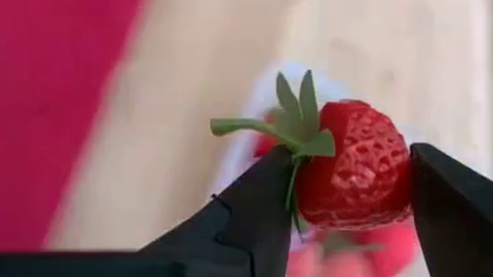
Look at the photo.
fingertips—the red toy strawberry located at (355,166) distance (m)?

0.017 metres

